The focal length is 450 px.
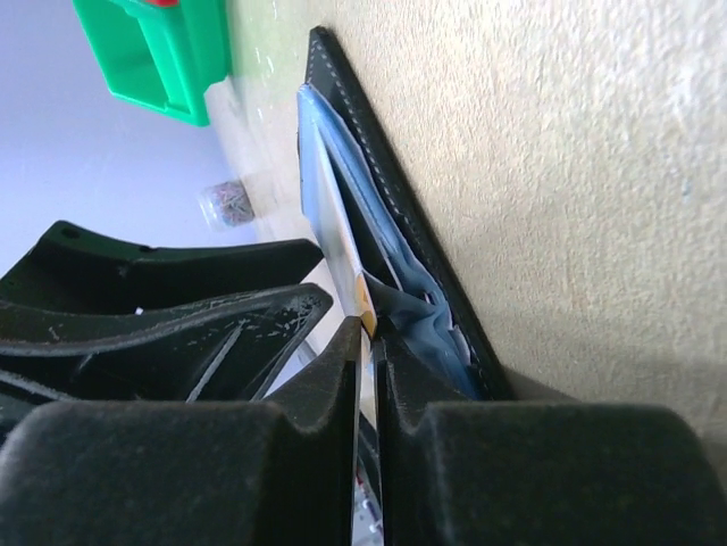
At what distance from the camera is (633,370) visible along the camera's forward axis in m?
0.065

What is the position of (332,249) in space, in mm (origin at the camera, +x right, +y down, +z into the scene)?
(-14, -11, 164)

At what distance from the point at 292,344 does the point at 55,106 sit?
0.625 meters

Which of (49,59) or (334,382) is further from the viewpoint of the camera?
(49,59)

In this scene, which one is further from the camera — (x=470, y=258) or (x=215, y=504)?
(x=470, y=258)

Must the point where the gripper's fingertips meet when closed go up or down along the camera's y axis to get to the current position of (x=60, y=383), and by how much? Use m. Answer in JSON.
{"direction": "down", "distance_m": 0.020}

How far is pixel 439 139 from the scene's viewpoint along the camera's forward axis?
0.299 ft

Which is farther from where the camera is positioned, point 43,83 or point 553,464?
point 43,83

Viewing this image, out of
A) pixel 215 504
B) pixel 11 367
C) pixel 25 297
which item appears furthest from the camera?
pixel 25 297

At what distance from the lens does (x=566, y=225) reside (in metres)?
0.067

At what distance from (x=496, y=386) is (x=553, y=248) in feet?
0.145

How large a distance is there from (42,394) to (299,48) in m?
0.148

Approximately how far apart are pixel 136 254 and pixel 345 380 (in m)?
0.152

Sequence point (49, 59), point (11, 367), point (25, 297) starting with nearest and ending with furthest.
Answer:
point (11, 367) → point (25, 297) → point (49, 59)

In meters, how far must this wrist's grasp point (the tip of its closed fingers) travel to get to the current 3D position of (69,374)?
0.107

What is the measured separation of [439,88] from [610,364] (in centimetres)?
5.7

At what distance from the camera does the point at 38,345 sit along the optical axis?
0.143 meters

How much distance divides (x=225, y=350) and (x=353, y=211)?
82mm

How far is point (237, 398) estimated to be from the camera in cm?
18.7

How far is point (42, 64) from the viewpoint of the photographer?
1.919 ft

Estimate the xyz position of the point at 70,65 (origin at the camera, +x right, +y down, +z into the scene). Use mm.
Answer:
(-405, -288, 594)

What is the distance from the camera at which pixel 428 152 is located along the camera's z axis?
0.097m

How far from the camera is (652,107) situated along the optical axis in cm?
4.8

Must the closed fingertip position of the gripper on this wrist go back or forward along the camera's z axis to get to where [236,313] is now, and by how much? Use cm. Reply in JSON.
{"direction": "forward", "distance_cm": 2.0}

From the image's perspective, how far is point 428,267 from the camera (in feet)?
0.359

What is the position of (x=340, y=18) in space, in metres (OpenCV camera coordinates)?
(-0.008, -0.066, 0.112)

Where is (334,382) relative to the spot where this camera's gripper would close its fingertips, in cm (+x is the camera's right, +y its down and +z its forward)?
(-0.6, 0.5, -6.1)
